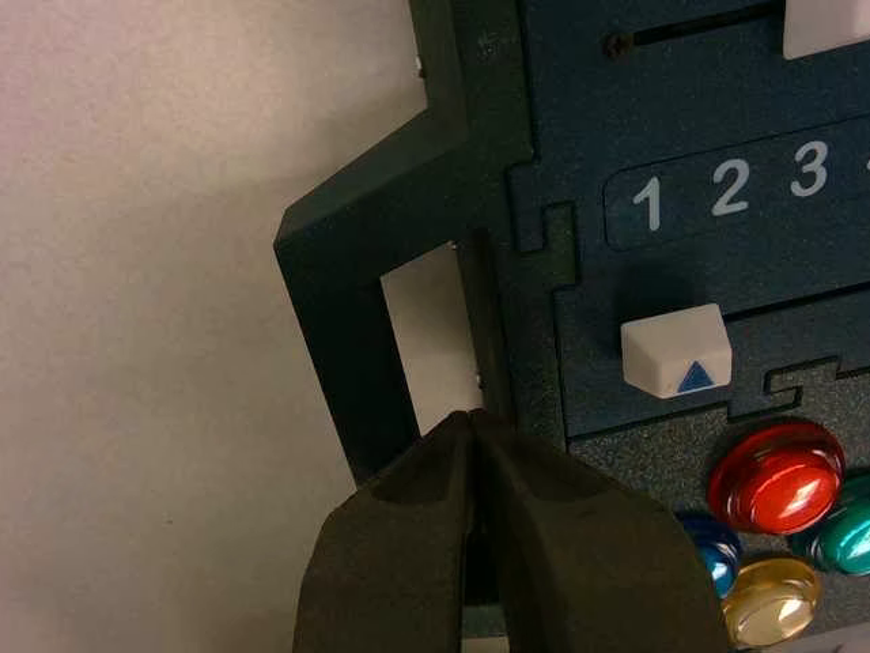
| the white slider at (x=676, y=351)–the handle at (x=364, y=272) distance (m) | 0.058 |
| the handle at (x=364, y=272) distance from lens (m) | 0.106 |
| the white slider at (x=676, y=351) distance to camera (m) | 0.106 |
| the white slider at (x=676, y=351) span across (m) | 0.020 |
